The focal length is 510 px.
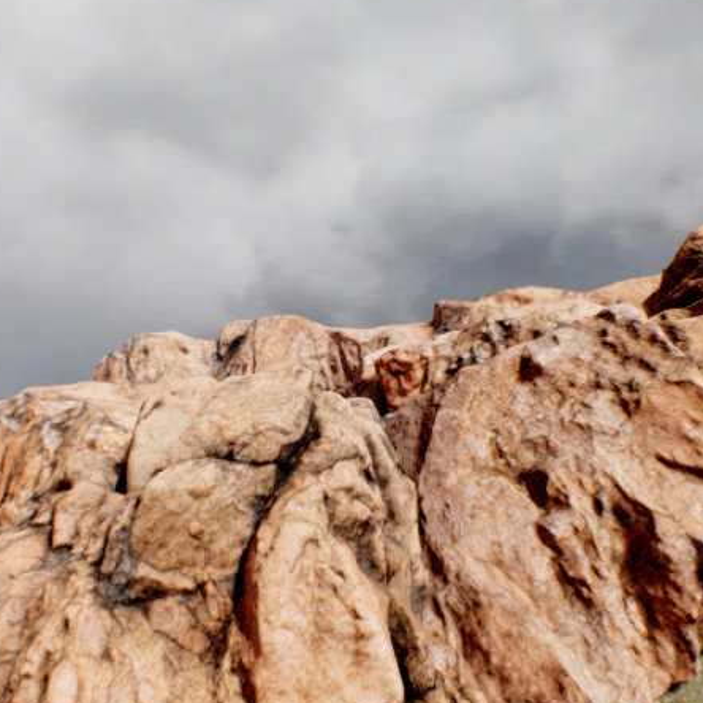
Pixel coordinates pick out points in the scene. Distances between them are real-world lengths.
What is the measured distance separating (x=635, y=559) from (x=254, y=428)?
6.33 metres

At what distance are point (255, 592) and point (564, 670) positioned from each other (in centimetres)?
442

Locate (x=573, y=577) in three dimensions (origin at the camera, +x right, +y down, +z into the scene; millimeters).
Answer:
(3423, 3516, 7940)

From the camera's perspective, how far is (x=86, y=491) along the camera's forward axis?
9.83 meters

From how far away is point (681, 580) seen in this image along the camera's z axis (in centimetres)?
727

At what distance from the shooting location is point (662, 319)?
577 inches

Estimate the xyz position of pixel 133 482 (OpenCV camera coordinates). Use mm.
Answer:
(-4820, 2913, 10931)

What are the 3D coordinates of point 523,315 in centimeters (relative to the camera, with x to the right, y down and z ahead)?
(2146, -428, 6483)

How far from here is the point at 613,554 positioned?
7.92 m

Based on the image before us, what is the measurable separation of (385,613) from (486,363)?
5.50 metres

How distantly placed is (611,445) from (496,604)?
323 centimetres

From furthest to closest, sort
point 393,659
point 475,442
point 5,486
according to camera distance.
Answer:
point 5,486 > point 475,442 > point 393,659

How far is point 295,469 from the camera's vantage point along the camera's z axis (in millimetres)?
8576

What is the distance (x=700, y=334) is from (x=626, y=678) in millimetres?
7713

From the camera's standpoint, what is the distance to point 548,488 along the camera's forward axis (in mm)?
8598

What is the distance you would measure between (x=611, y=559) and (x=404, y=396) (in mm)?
62673

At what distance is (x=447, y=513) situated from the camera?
30.3 ft

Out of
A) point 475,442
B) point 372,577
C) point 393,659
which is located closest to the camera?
point 393,659

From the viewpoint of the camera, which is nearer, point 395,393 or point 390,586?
point 390,586

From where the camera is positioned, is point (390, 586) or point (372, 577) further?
point (390, 586)

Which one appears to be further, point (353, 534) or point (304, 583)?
point (353, 534)

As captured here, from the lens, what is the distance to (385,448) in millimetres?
10469

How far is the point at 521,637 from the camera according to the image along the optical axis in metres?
7.62
